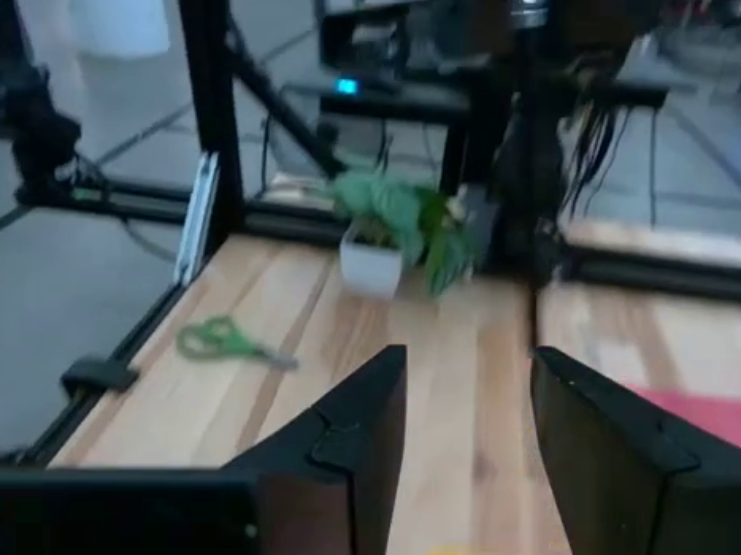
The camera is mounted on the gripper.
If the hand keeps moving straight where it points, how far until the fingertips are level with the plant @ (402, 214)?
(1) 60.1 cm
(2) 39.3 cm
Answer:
2
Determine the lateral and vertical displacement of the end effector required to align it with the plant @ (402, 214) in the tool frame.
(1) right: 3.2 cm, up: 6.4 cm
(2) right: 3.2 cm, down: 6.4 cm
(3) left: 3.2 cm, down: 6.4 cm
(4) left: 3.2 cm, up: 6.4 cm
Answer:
3
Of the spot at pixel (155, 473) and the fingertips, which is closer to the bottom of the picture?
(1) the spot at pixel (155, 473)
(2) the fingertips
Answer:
1
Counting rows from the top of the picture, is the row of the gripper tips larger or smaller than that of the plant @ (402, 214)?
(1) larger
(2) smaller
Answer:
1
